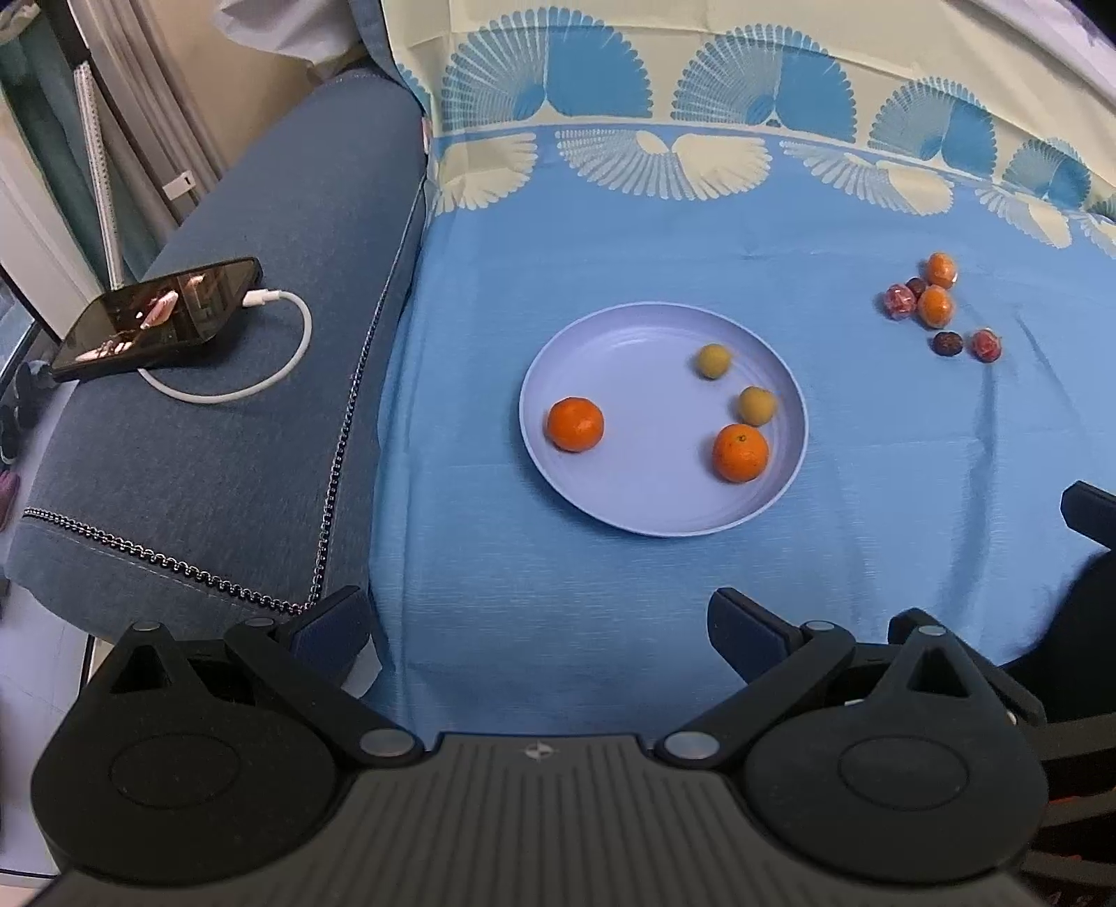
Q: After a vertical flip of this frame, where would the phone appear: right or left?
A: left
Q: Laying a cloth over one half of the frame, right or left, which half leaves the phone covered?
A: left
